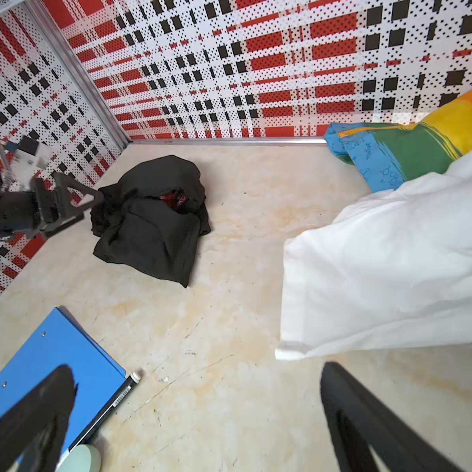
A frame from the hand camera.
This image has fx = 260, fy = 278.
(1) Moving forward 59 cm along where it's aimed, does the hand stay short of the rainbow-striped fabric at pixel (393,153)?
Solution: no
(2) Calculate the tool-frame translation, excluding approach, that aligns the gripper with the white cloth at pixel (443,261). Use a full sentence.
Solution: The in-plane displacement from the gripper axis to the white cloth at pixel (443,261) amounts to 22.3 cm to the right and 4.4 cm down.
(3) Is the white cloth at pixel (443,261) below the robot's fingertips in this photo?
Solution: No.
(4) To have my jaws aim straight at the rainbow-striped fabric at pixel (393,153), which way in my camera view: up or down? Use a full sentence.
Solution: In this camera frame, the fingers aim at the rainbow-striped fabric at pixel (393,153) once they move up.
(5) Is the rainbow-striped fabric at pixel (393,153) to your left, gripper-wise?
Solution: no
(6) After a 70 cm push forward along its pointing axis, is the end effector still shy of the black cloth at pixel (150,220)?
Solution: no
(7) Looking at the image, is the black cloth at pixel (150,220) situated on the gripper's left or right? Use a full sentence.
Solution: To line up with the black cloth at pixel (150,220), the gripper must shift left.
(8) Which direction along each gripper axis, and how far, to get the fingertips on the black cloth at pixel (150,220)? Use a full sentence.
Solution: Measured from the fingertips in the gripper frame, the black cloth at pixel (150,220) lies 8.3 cm to the left, 10.5 cm down and 35.7 cm forward.
